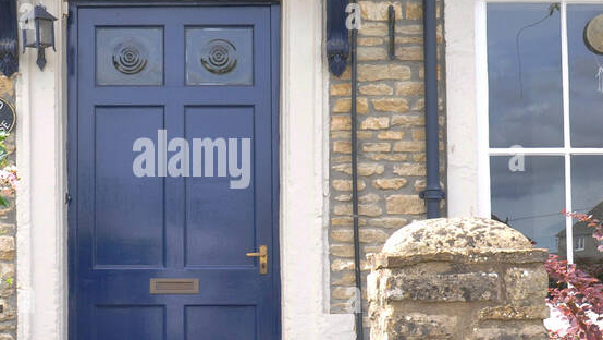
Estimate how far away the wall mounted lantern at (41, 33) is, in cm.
589.1
